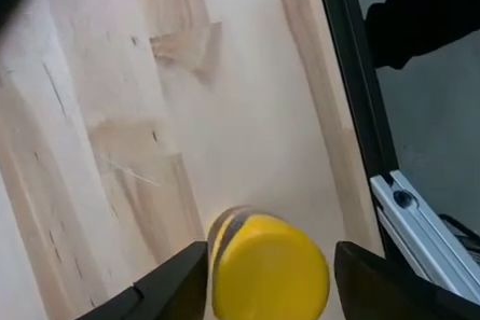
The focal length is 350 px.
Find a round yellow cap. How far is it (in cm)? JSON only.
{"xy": [270, 278], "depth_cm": 9.2}
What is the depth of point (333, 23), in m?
0.193
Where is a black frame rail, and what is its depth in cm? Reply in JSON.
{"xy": [353, 94], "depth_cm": 19.7}
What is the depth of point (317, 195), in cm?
19.8
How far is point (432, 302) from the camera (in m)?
0.067
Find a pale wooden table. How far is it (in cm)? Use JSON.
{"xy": [88, 158], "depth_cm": 18.0}
